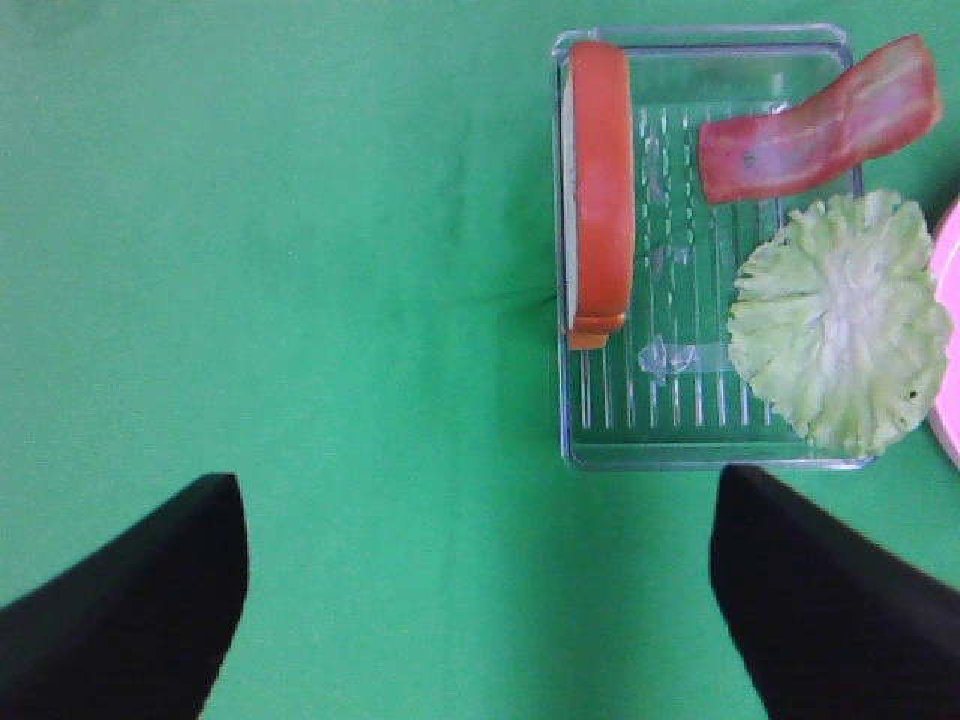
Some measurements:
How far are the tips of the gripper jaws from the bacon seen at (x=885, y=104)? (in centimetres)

28.0 cm

